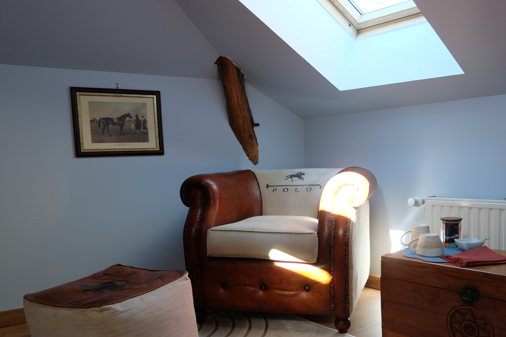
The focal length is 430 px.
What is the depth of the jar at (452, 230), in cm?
204.6
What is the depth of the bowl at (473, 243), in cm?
195.8
